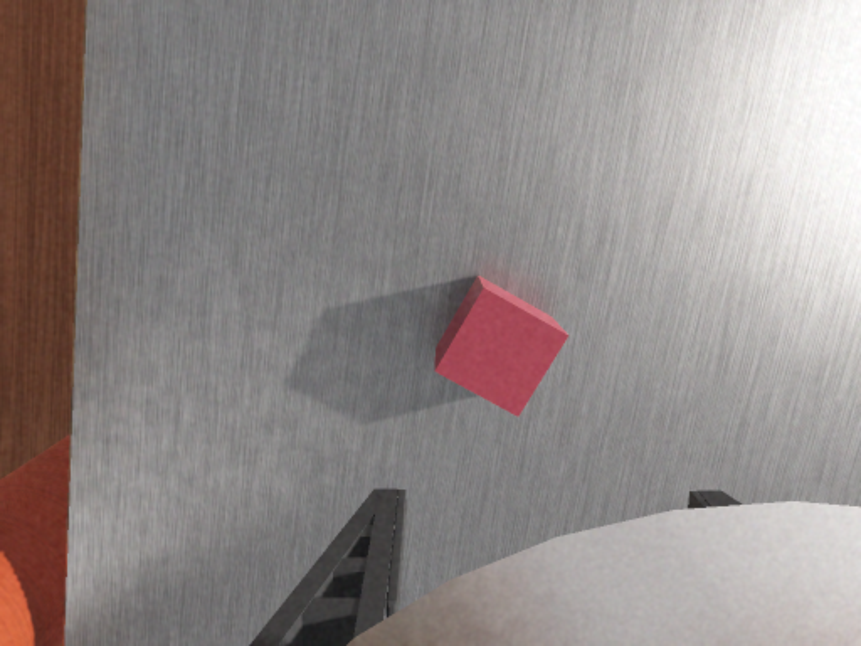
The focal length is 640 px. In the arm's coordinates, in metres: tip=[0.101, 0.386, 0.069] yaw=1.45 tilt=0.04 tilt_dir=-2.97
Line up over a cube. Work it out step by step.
Cube: at (498, 345)
Going straight down, the gripper lands at: (494, 351)
Offset right in the picture ~ 0.001 m
Offset up in the picture ~ 0.002 m
Picture right, in the arm's axes = (cos(yaw), sin(yaw)) = (cos(1.45), sin(1.45)) = (0.121, 0.993)
Picture up, in the arm's axes = (-sin(yaw), cos(yaw)) = (-0.993, 0.121)
Move = offset right * picture right + offset up * picture up = 0.001 * (0.121, 0.993) + 0.002 * (-0.993, 0.121) = (-0.002, 0.001) m
Target = tip + move = (0.101, 0.386) + (-0.002, 0.001) = (0.099, 0.387) m
Length of the move = sqrt((-0.002)**2 + 0.001**2) = 0.002 m
Already lined up (within 0.02 m)? 0.002 < 0.02, so yes
